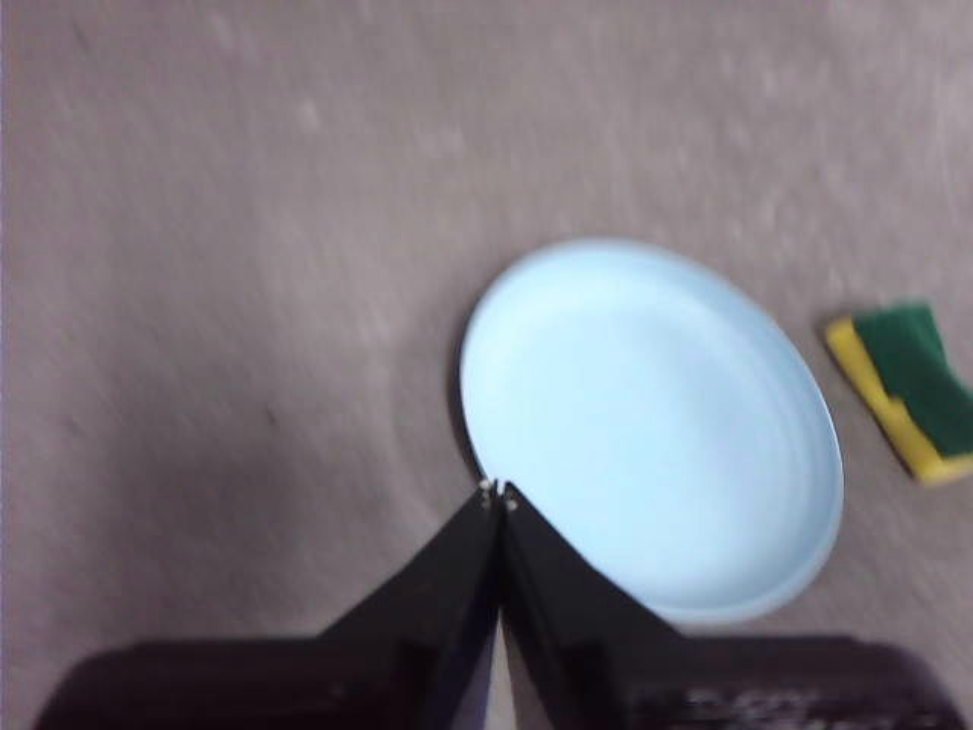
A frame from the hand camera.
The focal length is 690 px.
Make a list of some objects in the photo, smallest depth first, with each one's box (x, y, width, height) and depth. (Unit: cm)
light blue plate: [461, 239, 383, 385], 36.7 cm
green and yellow sponge: [826, 303, 147, 182], 38.8 cm

